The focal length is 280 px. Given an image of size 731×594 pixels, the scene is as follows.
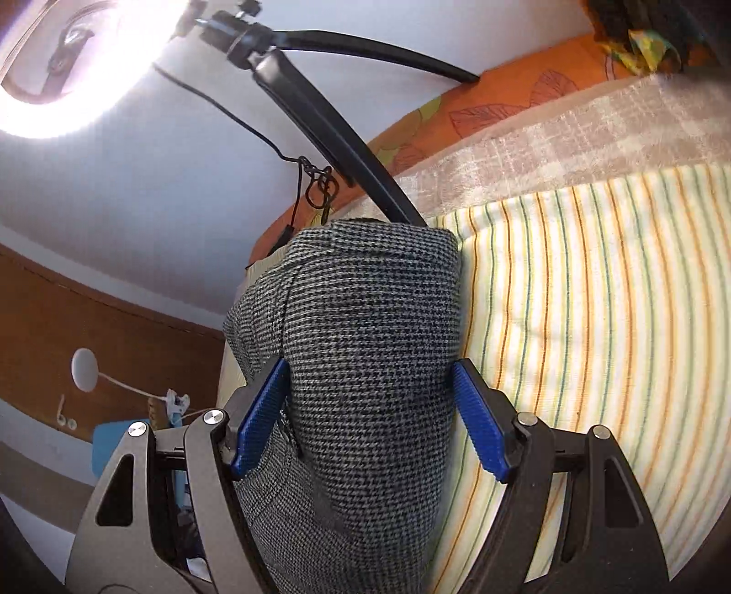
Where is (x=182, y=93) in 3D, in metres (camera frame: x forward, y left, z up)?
(0.230, 0.231, 0.245)

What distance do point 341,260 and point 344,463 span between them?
0.258ft

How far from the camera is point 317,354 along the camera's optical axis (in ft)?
0.337

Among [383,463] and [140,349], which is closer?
[383,463]

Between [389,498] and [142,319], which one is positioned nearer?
[389,498]

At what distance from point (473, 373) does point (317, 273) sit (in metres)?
0.073

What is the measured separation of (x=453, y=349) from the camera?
0.373 feet

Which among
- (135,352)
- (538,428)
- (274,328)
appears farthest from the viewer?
(135,352)

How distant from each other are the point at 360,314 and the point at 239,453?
6.4 centimetres

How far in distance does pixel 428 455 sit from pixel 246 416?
0.072 meters

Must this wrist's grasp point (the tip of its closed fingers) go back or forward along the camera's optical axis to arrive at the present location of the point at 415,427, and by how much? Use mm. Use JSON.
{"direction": "back", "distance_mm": 30}

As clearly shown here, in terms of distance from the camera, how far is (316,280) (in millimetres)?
108

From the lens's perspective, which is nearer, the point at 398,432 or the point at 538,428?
the point at 538,428

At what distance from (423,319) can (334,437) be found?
5.8cm

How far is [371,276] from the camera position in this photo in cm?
10.6

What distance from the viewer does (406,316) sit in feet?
0.352

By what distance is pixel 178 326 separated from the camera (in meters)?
1.613

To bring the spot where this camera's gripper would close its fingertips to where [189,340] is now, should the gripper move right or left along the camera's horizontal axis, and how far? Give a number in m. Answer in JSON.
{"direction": "left", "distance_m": 1.216}

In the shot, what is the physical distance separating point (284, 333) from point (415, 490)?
8.5 centimetres

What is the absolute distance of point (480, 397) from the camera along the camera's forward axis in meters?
0.085

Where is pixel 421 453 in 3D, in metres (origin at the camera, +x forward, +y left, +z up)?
(0.097, -0.022, -0.065)

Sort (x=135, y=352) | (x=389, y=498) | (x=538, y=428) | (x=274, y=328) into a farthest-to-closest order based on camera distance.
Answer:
(x=135, y=352), (x=274, y=328), (x=389, y=498), (x=538, y=428)

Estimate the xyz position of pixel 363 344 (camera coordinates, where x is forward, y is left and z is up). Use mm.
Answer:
(102, 1, -20)

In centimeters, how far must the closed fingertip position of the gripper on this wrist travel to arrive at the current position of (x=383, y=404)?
3.3

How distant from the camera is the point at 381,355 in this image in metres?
0.102

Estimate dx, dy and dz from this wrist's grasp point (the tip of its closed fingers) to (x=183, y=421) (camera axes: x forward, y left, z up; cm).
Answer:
(58.9, 61.0, -40.3)

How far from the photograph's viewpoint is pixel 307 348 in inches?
4.12
